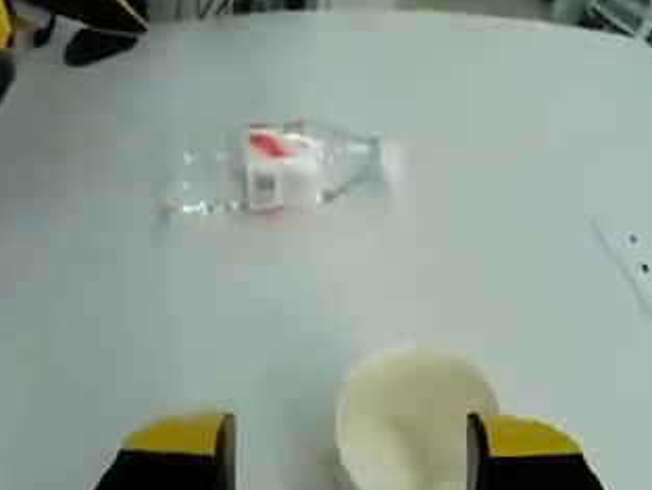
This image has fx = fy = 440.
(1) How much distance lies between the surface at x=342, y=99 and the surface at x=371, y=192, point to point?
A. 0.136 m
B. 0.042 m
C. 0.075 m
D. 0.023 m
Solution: A.
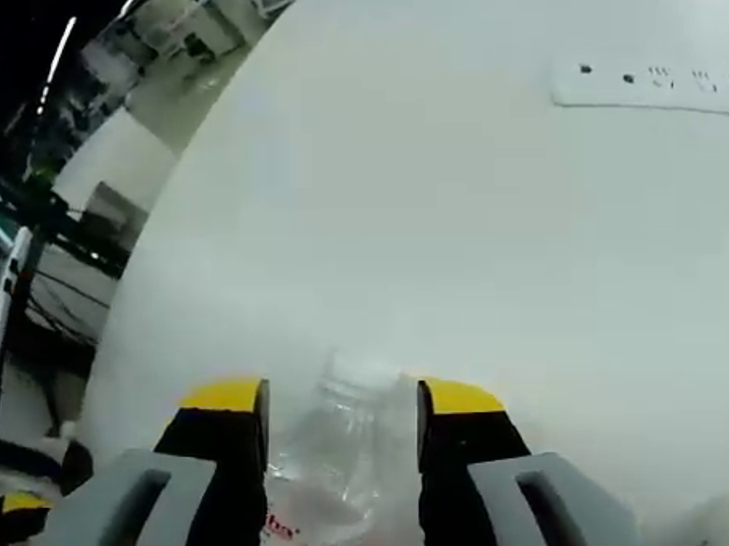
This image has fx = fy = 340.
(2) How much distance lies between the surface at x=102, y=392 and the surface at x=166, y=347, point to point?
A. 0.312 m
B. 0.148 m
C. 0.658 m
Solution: B.
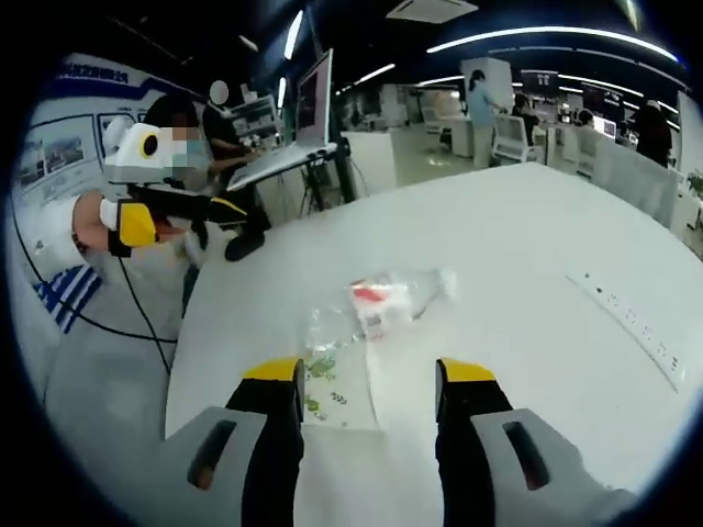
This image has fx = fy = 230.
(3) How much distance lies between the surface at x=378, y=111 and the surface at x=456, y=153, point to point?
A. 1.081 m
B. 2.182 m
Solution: B.
